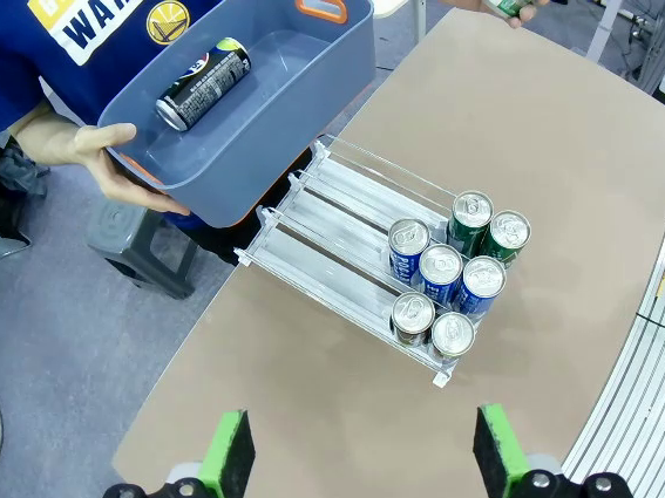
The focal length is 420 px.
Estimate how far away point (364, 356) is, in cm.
61.5
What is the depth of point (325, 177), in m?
0.698
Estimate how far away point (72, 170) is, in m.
1.911
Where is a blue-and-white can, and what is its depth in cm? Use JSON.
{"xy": [483, 278], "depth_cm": 48.3}
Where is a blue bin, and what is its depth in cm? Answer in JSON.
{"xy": [298, 93], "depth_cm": 37.0}
